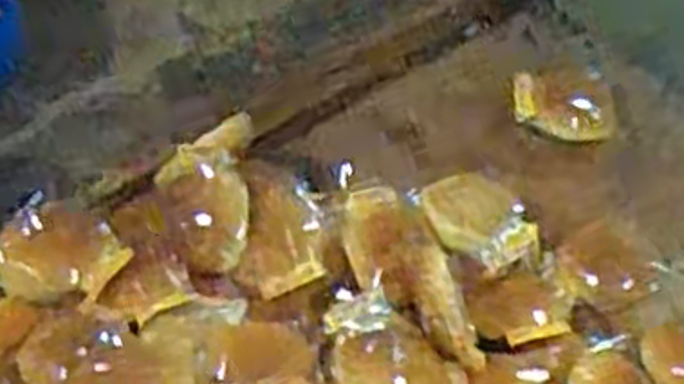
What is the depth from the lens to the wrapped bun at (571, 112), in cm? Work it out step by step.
Opposite edges: (512, 109), (616, 109)
Real size parallel to the image plane: about 10.8 cm
Apparent size = 616 - 512 = 104 px
Focal length: about 1180 px
Depth = focal length * real size / apparent size = 1180 * 10.8 / 104 = 122.5 cm
